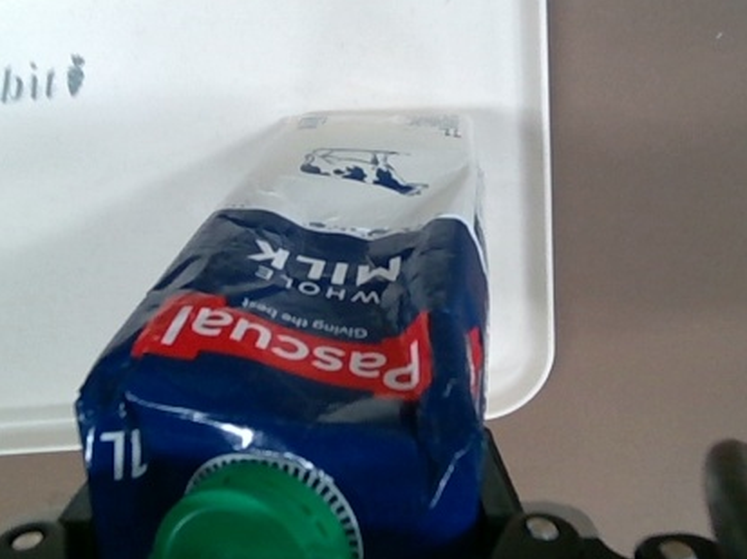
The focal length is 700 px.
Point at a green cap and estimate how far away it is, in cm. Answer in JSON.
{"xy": [250, 550], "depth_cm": 9.9}
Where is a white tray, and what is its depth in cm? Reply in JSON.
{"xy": [13, 225], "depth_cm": 31.3}
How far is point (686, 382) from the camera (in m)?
0.33
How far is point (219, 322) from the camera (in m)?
0.12
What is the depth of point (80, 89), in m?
0.29
